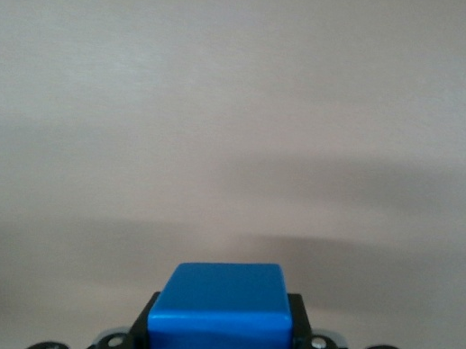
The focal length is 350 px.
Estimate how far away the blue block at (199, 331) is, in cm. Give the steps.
Physical size ≈ 5.0 cm
Edge pixels: (148, 331), (291, 331)
Size in pixels = 291 - 148 = 143 px
Distance from the camera = focal length · physical size / size in pixels = 350 · 5.0 / 143 = 12.2 cm
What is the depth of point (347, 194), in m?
0.255
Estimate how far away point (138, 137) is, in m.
0.253
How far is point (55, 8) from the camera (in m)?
0.238
